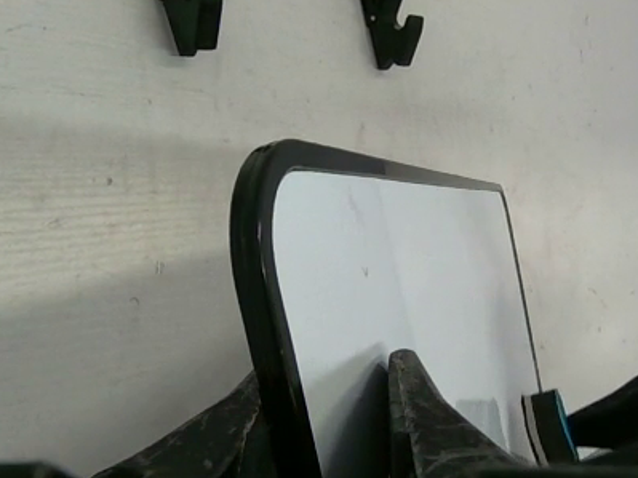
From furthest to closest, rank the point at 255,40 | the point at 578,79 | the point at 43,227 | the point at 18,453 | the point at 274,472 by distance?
the point at 578,79 > the point at 255,40 > the point at 43,227 > the point at 18,453 > the point at 274,472

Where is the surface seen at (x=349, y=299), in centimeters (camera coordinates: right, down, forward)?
(0.7, 1.3, 13.5)

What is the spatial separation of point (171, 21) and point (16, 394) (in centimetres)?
18.6

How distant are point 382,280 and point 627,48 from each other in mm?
643

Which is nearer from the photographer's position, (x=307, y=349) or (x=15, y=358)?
(x=307, y=349)

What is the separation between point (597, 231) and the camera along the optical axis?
1.913 feet

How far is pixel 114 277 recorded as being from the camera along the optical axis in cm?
29.2

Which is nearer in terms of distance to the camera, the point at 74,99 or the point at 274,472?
the point at 274,472

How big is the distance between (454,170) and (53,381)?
0.995 ft

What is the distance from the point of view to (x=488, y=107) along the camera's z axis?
1.620 ft

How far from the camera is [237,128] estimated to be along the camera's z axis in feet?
1.131

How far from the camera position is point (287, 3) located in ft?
1.240

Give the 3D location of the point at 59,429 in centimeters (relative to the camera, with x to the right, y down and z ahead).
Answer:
(-10.9, 8.1, 26.7)

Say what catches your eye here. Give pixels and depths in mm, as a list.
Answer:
- board [395, 269]: 169 mm

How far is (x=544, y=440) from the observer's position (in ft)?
0.970

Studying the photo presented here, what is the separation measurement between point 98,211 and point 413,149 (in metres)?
0.220

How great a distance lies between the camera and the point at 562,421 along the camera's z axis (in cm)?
29.8

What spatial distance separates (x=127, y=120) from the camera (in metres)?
0.307
